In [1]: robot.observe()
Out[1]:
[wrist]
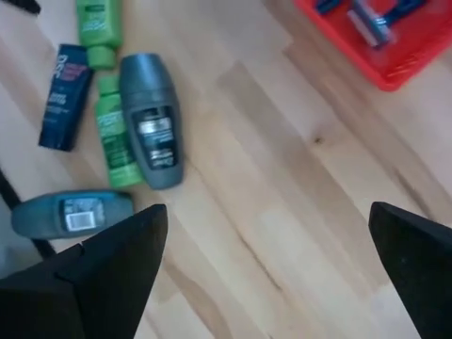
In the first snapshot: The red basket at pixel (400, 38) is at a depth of twenty-one centimetres.
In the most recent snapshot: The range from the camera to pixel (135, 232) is eight centimetres.
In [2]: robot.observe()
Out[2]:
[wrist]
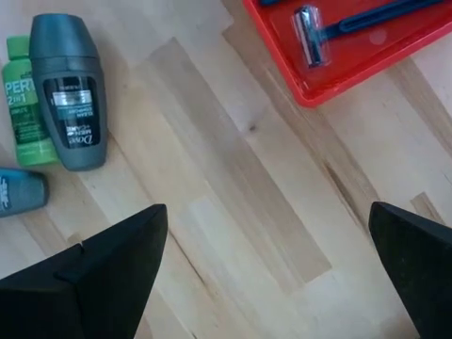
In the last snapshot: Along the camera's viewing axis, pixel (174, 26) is twenty-four centimetres out.
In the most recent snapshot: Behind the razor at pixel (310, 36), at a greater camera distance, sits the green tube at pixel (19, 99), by three centimetres.
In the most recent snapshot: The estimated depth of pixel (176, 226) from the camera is twenty-five centimetres.
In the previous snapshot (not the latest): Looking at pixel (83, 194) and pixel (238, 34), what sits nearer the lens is pixel (238, 34).
